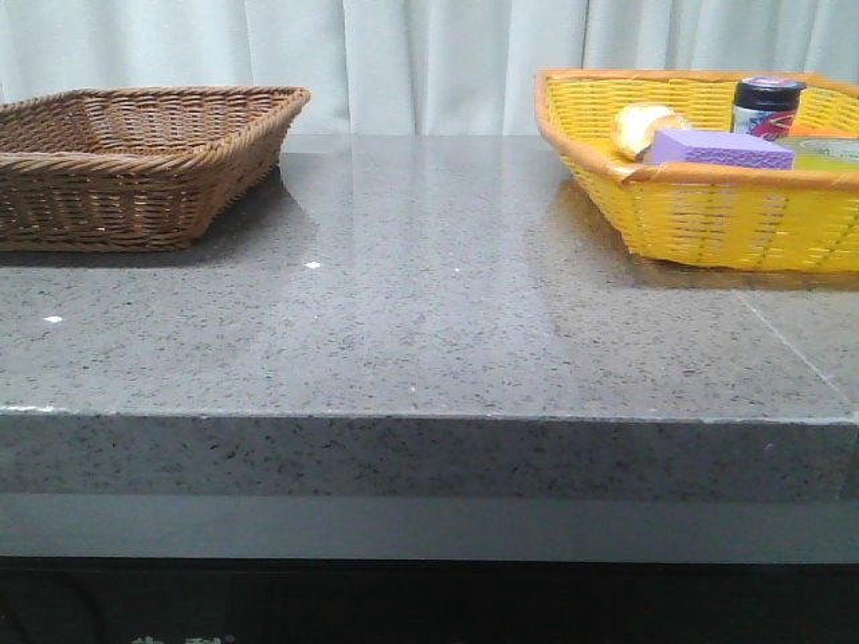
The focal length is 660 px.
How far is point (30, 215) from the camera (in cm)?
38.8
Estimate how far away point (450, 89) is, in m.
0.809
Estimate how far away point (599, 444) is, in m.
0.253
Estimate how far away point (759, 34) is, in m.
0.801
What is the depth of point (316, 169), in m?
0.857
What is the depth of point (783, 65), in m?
0.832
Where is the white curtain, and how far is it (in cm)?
(365, 67), 79.8 cm
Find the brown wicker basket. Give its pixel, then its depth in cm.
(234, 136), 66.9 cm
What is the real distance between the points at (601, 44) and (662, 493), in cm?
66.9
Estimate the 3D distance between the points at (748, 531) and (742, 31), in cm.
70.2
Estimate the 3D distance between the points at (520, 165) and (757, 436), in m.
0.644
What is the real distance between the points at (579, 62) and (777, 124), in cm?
32.8
